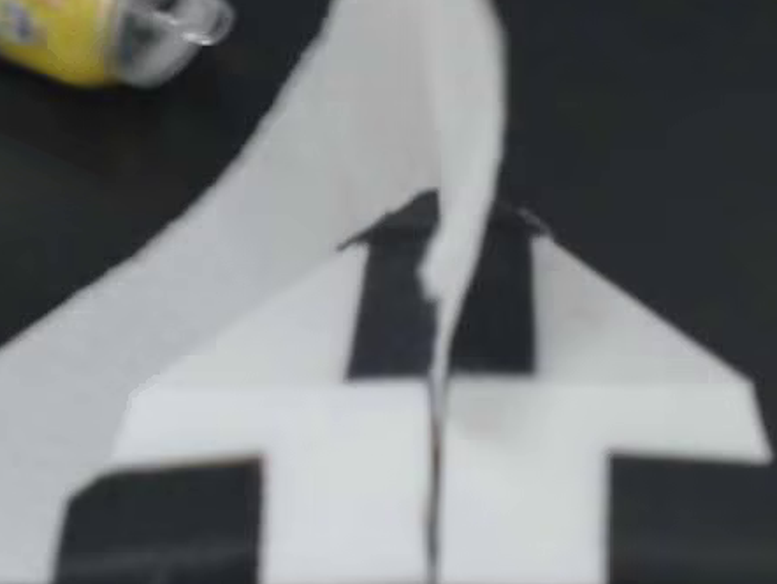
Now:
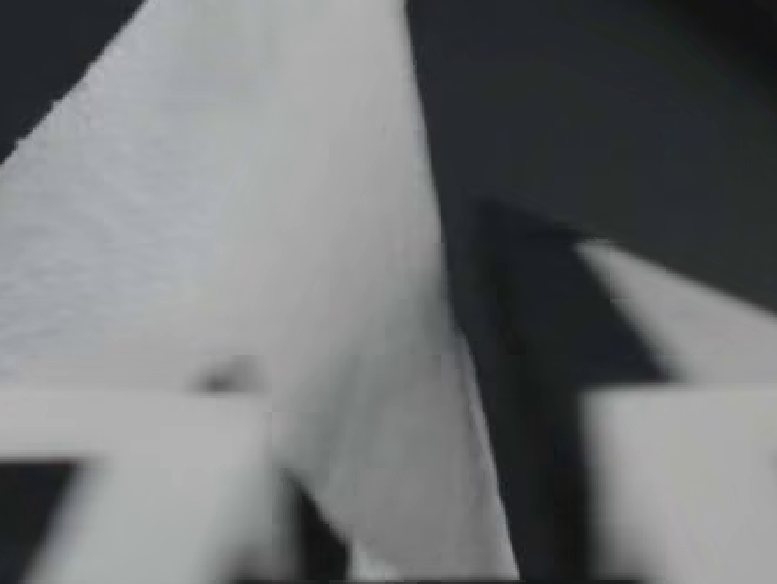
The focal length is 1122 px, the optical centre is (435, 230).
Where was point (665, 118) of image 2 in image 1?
out of view
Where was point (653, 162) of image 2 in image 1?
out of view
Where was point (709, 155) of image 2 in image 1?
out of view
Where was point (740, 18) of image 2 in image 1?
out of view
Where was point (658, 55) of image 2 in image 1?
out of view
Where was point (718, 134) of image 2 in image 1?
out of view
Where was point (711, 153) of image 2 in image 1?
out of view
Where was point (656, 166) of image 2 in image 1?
out of view
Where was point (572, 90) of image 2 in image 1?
out of view
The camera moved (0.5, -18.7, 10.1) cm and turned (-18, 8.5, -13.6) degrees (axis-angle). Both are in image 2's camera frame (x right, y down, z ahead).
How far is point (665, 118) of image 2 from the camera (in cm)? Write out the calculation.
Match in image 1: out of view, so can't triangulate
Depth by eye ~ 22.9 cm
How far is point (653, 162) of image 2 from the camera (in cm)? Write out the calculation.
Match in image 1: out of view, so can't triangulate
Depth by eye ~ 22.6 cm
